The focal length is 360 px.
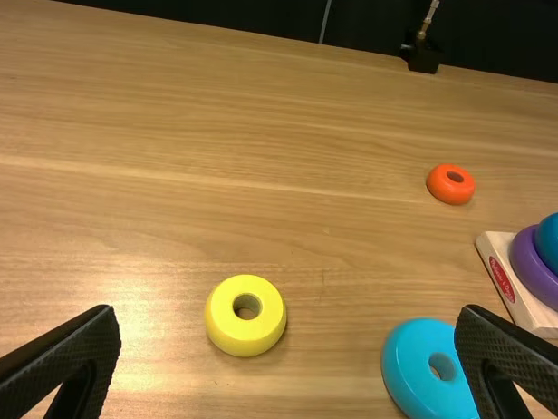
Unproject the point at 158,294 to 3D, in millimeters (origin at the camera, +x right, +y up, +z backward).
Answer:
(-75, -53, -224)

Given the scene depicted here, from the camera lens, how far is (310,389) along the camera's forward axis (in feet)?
0.650

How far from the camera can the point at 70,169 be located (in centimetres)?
28.6

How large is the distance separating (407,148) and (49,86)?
0.384 meters

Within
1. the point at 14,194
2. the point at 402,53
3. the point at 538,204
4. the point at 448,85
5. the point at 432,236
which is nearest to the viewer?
the point at 14,194

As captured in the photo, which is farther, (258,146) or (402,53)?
(402,53)

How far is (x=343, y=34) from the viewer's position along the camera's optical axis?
584mm

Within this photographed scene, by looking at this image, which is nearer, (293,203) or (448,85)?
(293,203)

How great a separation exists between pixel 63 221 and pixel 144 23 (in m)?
0.386

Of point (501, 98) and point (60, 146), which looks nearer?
point (60, 146)

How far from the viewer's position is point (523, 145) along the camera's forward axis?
440 millimetres

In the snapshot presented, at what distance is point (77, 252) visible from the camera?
0.768ft

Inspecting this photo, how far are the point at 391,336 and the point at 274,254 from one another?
95mm

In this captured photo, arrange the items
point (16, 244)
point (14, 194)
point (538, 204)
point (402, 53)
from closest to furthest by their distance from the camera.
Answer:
point (16, 244) → point (14, 194) → point (538, 204) → point (402, 53)

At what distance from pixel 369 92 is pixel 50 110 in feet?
1.219

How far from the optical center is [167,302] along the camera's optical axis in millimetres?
221

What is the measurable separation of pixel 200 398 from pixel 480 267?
23.2 centimetres

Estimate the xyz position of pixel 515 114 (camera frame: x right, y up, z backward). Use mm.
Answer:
(342, 137, -502)

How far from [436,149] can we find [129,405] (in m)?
0.375

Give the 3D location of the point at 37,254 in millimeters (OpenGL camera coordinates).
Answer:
(-156, -29, -228)

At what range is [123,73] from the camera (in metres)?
0.402

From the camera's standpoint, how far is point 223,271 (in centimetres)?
24.3

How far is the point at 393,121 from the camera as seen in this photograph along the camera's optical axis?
428 mm
